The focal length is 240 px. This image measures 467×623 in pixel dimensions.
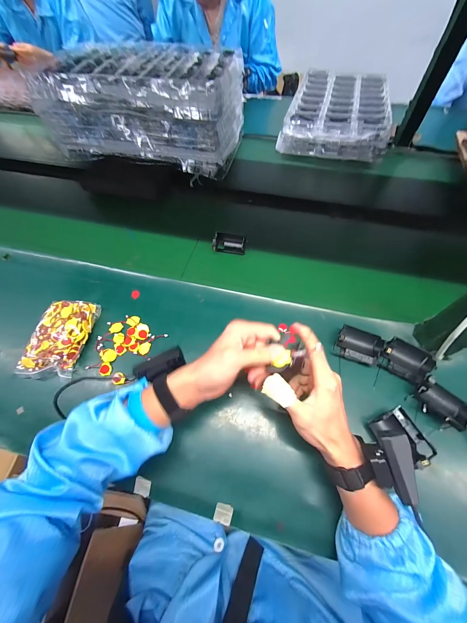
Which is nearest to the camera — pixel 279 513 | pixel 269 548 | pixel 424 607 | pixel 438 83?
pixel 424 607

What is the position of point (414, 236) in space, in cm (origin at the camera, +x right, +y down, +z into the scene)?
(46.5, -19.3, 62.3)

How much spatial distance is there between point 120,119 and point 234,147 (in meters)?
0.307

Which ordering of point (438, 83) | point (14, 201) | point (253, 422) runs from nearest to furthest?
point (253, 422), point (438, 83), point (14, 201)

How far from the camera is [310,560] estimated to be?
1.415 ft

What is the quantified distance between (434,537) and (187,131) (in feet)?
2.933

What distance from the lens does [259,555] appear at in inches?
17.13

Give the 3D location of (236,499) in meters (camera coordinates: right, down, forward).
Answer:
(0.004, 0.262, 0.338)

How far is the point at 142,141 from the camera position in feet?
2.060

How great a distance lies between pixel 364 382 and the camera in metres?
0.407

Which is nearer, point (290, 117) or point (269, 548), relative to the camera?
point (269, 548)

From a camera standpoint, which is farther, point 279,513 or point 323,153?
point 323,153

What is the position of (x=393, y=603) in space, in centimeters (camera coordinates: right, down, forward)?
(16.2, 29.6, 24.6)

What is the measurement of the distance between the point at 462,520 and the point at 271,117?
1.319 metres

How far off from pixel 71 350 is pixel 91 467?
21.4cm

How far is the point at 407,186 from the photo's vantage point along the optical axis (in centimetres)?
77.5

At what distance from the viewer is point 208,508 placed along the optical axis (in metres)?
0.337

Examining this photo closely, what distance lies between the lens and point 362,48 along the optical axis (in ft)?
5.325

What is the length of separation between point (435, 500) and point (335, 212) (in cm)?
67.2

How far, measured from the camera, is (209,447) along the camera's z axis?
0.369m

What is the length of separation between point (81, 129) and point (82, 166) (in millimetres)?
110

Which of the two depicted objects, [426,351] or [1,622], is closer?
[1,622]

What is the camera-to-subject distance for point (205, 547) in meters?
0.432
